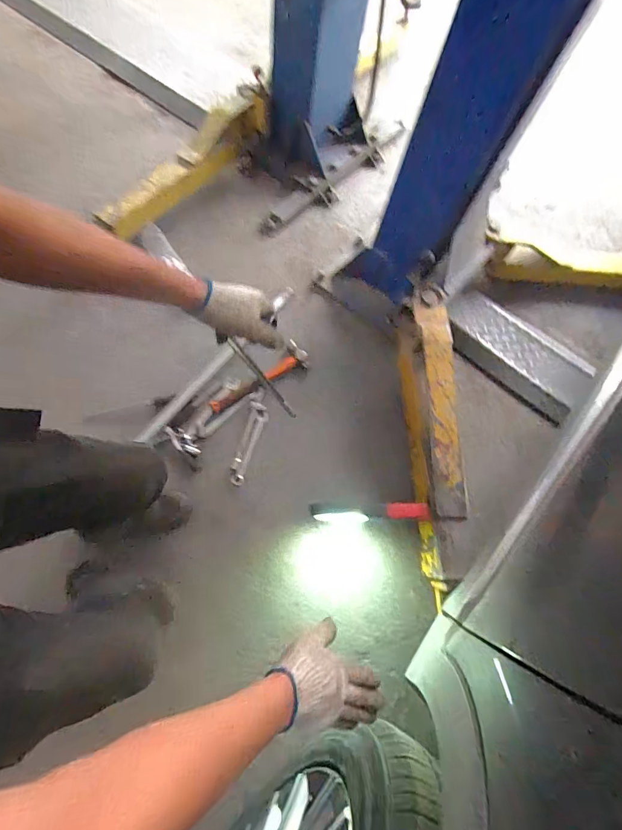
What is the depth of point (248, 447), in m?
1.104
